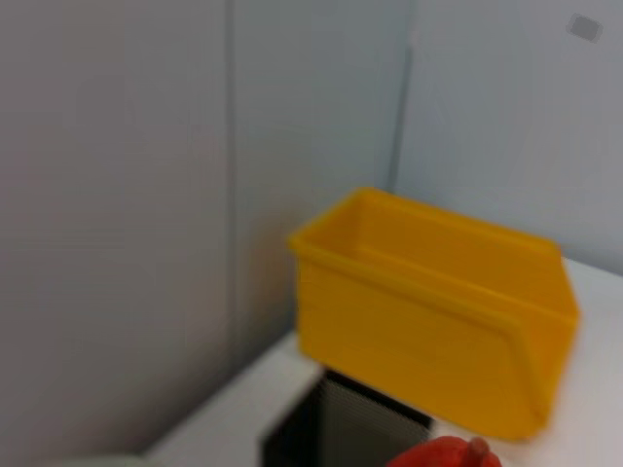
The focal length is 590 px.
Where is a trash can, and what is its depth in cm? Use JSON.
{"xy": [433, 306], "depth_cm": 42.9}
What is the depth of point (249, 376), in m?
0.497
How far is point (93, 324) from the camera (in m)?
0.397
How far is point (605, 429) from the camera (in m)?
0.480
